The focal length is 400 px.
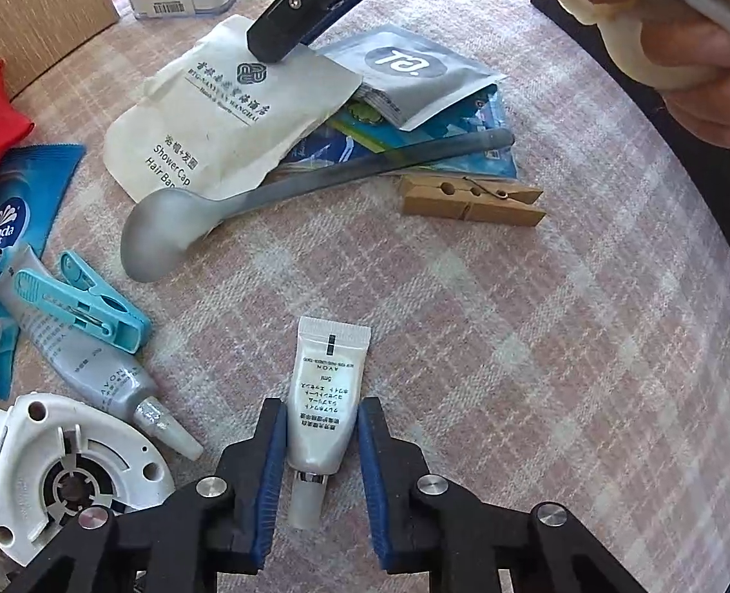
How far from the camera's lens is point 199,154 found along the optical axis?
0.140 metres

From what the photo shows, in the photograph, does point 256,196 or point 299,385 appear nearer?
point 299,385

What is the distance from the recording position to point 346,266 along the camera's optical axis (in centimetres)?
14.0

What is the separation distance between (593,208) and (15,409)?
228 millimetres

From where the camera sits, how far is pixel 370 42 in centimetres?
16.8

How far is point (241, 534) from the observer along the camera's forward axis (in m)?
0.065

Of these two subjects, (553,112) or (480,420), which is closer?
(480,420)

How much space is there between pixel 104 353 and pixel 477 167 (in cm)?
15.5

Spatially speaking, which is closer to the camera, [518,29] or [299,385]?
[299,385]

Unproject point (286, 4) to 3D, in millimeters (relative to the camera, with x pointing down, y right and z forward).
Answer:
(-104, -25, 110)

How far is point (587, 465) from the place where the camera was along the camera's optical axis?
0.129 m

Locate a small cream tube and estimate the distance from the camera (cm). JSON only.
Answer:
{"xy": [323, 392], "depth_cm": 12.0}

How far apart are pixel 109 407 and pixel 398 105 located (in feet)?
0.485

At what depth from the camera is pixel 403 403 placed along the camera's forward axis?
130mm

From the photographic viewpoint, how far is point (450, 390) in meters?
0.132

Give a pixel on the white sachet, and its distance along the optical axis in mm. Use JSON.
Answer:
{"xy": [227, 115], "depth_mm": 137}

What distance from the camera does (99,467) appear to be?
92 mm

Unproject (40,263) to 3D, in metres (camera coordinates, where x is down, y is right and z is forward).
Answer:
(-0.015, -0.133, 0.123)

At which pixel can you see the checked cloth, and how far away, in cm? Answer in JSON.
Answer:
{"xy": [555, 353], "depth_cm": 14.0}

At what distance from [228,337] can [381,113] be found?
99mm
